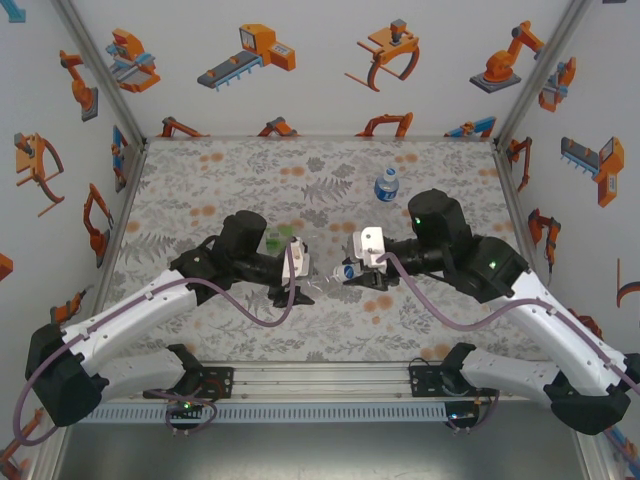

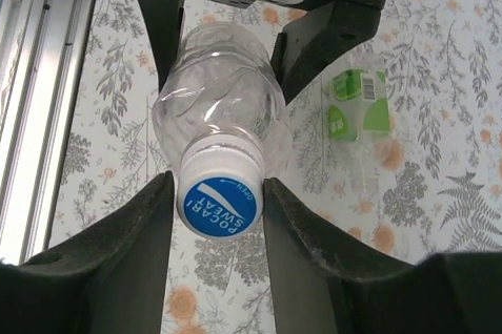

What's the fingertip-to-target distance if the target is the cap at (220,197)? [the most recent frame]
roughly 1.6 centimeters
